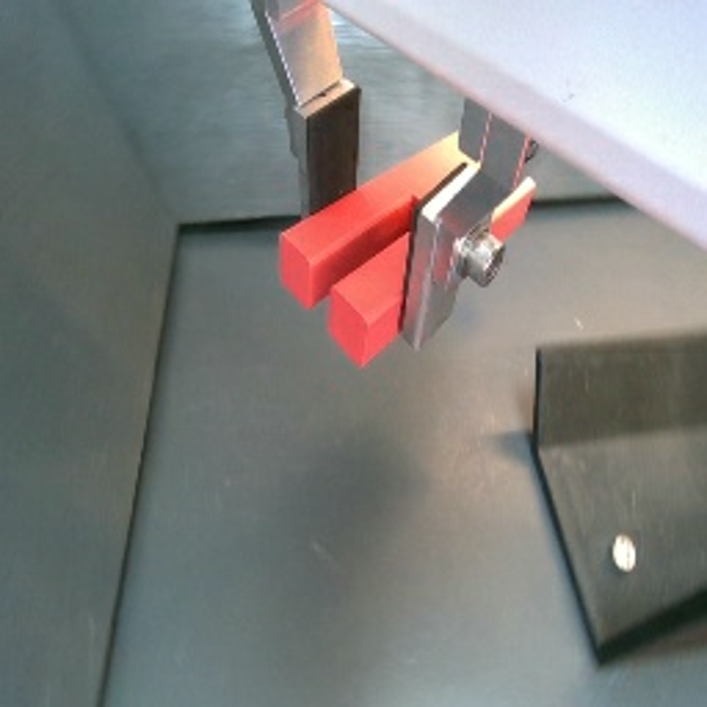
The distance from the camera to the spot at pixel (650, 379) is two hundred twenty-four millimetres.
The distance from the camera to the spot at pixel (506, 294) is two hundred eighty-four millimetres.
The distance from the camera to the spot at pixel (194, 120) is two hundred eighty-eight millimetres.
